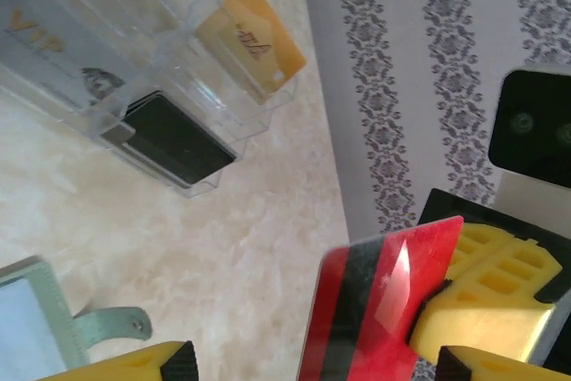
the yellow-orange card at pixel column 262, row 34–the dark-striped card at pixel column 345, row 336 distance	26.5 cm
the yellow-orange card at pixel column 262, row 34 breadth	5.5 cm
